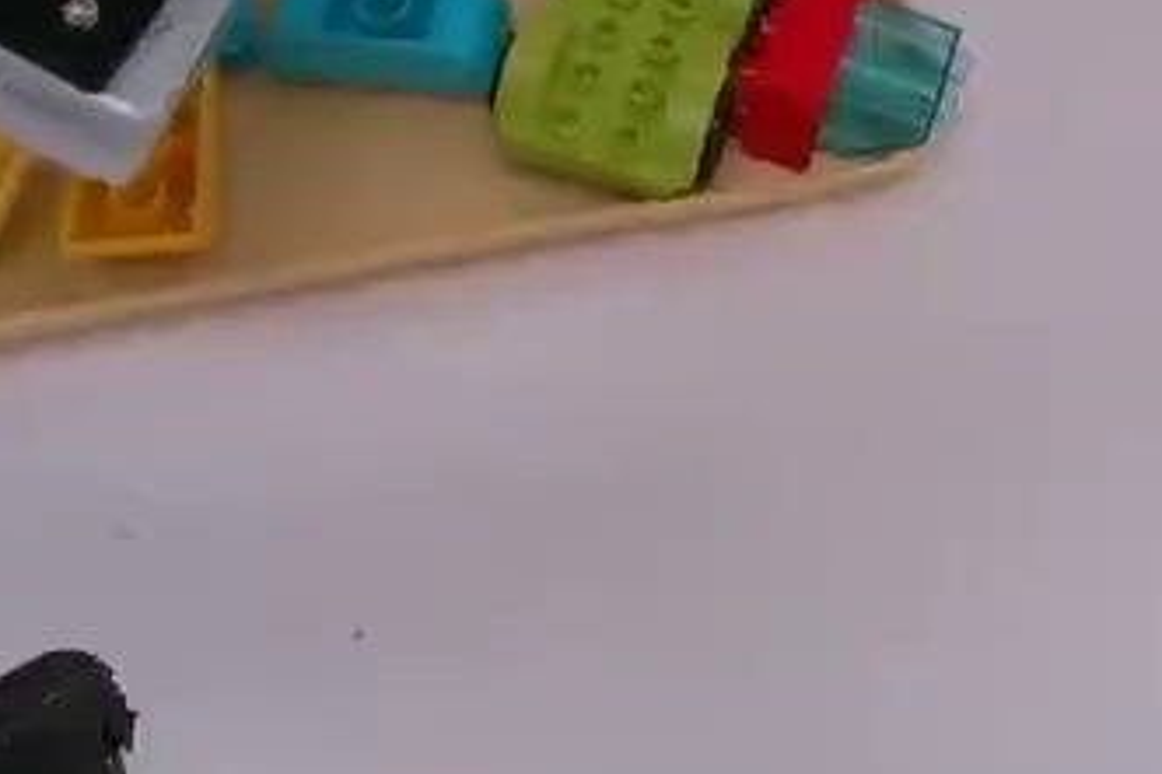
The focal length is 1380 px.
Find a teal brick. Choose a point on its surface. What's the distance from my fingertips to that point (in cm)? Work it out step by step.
Where the fingertips would meet: at (784, 723), depth ≈ 9.5 cm
Teal brick: at (386, 22), depth ≈ 36.7 cm
Forward = object depth − fingertip depth = 36.7 − 9.5 = 27.2 cm
Right of the fingertips ≈ -10.4 cm
Down from the fingertips ≈ -8.8 cm
Distance = √(forward² + right² + down²) = √(27.2² + (-10.4)² + (-8.8)²) = 30.4 cm
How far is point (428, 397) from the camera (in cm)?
33.7
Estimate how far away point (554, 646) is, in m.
0.308
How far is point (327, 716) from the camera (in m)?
0.294
